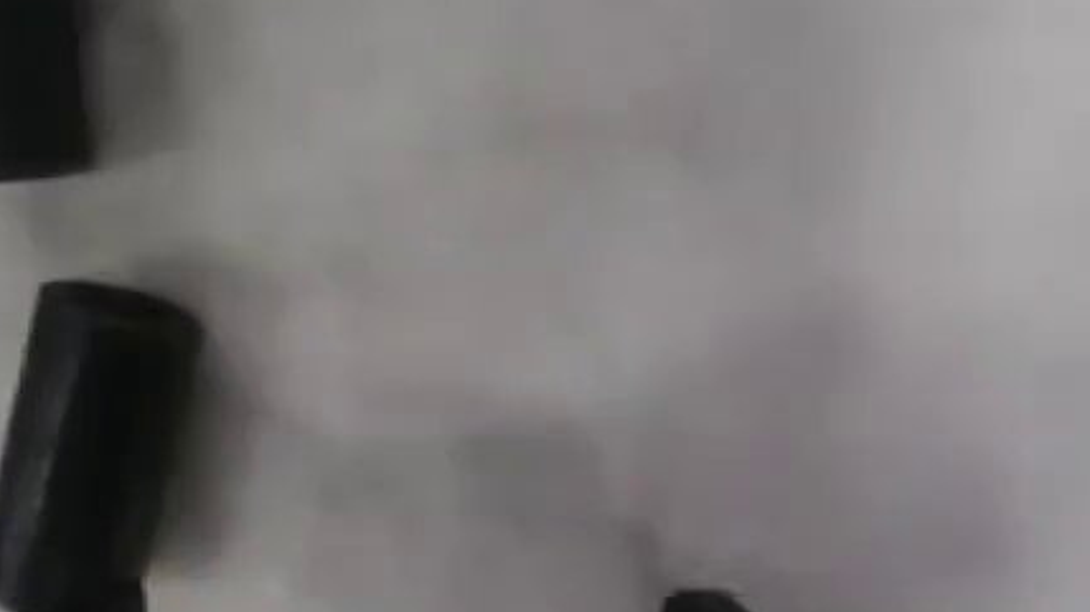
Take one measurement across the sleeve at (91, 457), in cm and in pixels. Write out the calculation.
Real span ≈ 1.8 cm
Opposite edges: (7, 438), (175, 476)
Apparent span = sqrt((175 - 7)^2 + (476 - 438)^2) = 172 px
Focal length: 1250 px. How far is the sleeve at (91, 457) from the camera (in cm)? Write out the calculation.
Depth = focal length * real span / apparent span = 1250 * 1.8 / 172 = 13.1 cm
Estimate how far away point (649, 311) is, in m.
0.133
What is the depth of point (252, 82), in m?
0.139
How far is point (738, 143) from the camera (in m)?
0.129
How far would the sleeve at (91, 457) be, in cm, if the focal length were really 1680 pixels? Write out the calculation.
Depth = focal length * real span / apparent span = 1680 * 1.8 / 172 = 17.6 cm
